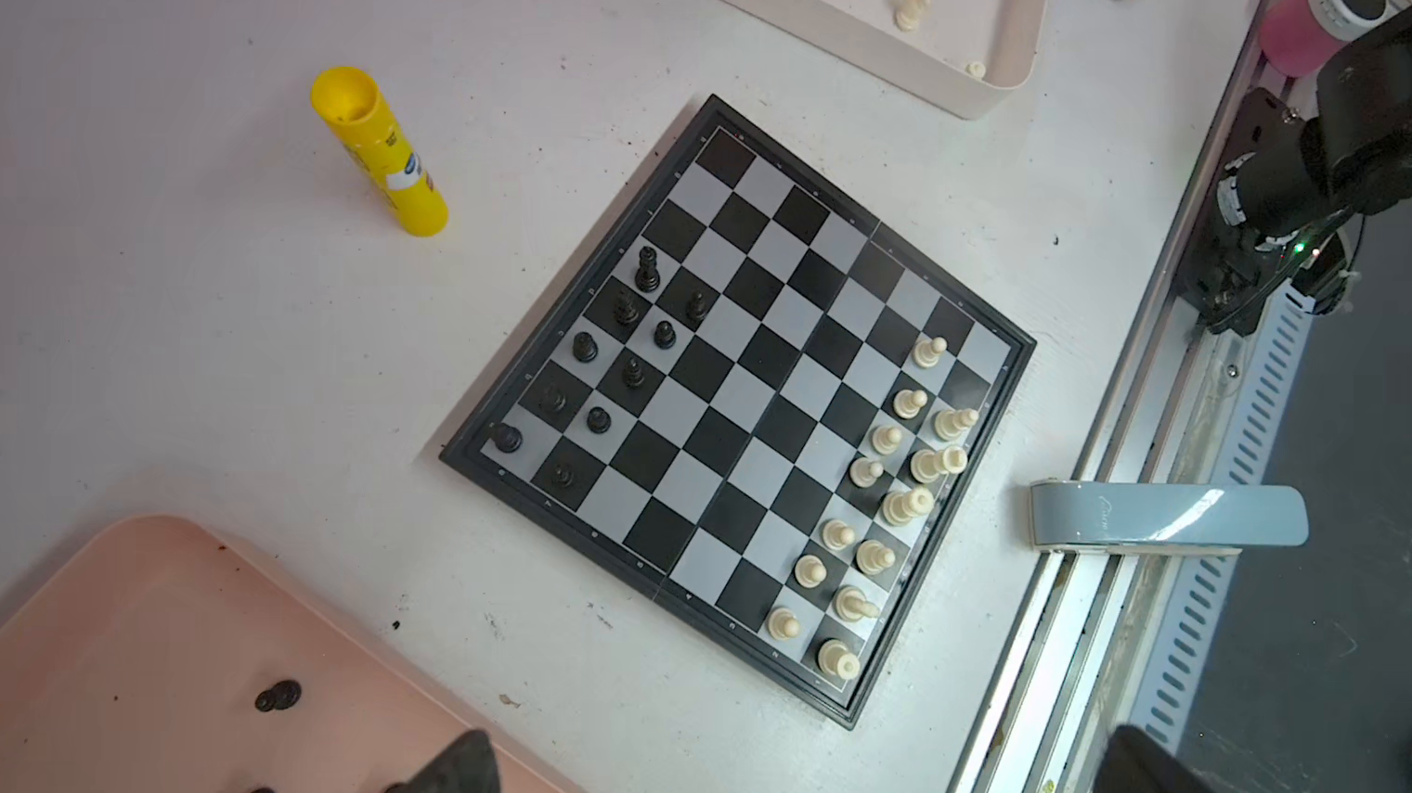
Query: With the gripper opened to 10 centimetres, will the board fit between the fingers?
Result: no
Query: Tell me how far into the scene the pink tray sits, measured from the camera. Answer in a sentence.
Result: I'd estimate 27 centimetres.
